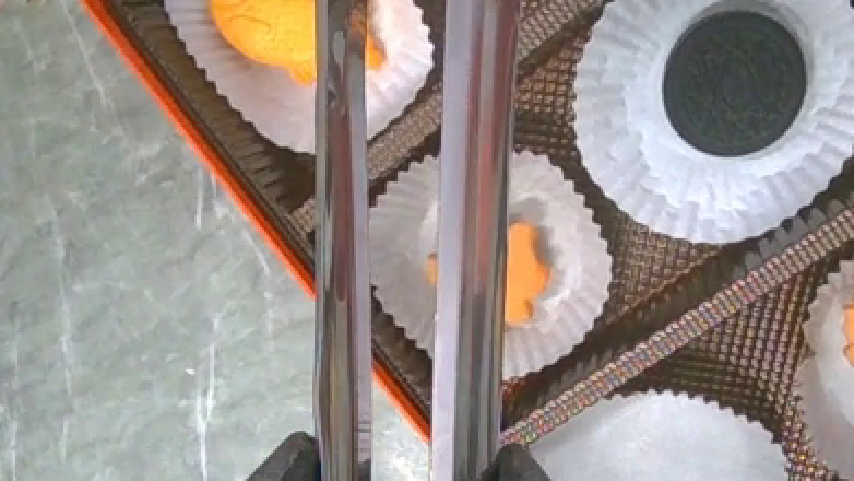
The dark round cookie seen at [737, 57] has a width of 45mm.
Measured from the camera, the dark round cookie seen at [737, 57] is 303mm away.
